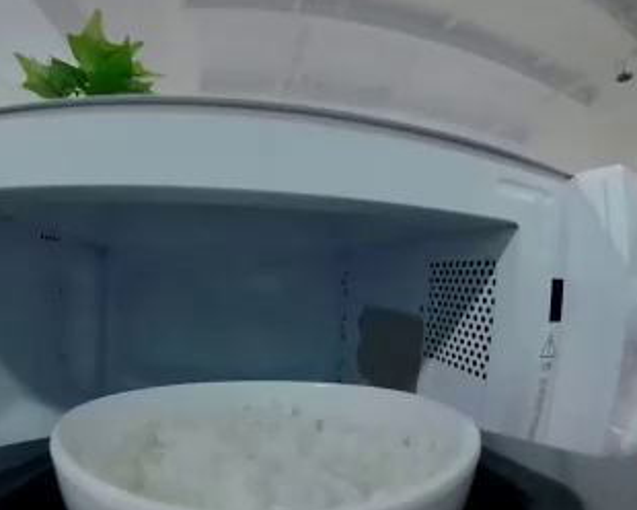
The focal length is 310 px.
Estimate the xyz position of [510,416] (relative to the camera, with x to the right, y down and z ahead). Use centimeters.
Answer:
(10.1, 7.9, 13.8)

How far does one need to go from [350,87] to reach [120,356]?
14.044 feet

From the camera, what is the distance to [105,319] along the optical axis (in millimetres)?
293

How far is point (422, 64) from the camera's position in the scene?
11.437ft

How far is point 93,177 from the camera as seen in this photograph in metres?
0.090

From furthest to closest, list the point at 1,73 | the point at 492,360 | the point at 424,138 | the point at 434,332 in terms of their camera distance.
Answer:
the point at 1,73 > the point at 434,332 > the point at 492,360 > the point at 424,138

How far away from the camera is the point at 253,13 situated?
2.690m

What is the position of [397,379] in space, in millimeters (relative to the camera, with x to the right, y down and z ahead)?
(65, 98, 236)

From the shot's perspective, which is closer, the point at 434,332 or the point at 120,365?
the point at 434,332

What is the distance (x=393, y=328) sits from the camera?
25.2 centimetres

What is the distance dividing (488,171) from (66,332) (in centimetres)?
35.6

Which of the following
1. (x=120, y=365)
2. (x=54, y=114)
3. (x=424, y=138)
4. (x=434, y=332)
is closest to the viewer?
(x=54, y=114)

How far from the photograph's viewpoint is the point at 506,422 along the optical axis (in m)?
0.139

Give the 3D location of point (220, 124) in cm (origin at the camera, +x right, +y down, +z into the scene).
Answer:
(-3.3, -4.7, 10.3)

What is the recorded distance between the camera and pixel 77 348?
0.814 ft

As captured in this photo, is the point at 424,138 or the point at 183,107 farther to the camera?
the point at 424,138

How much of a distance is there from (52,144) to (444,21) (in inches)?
155.26

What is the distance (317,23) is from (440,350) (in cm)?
366.2

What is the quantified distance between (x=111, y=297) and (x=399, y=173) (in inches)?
12.84

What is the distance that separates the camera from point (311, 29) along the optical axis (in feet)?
9.789

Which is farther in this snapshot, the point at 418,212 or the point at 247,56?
the point at 247,56

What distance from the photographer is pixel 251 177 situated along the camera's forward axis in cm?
10.5

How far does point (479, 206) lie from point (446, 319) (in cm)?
8.4
